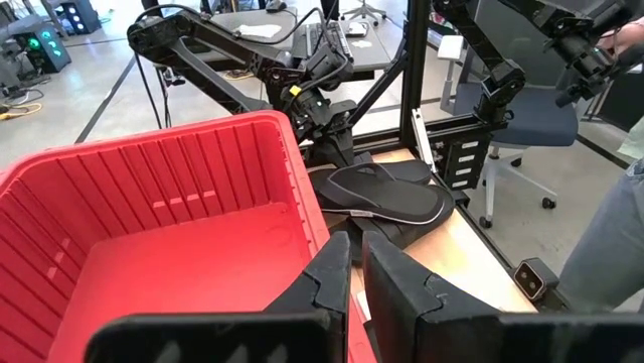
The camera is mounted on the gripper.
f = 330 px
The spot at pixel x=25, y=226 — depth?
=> 47.8 centimetres
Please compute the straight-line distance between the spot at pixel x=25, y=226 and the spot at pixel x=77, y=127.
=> 297.8 centimetres
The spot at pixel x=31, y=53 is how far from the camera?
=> 378.3 centimetres
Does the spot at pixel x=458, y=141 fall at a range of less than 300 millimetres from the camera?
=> nope
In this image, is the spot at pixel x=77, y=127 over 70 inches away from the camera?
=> yep
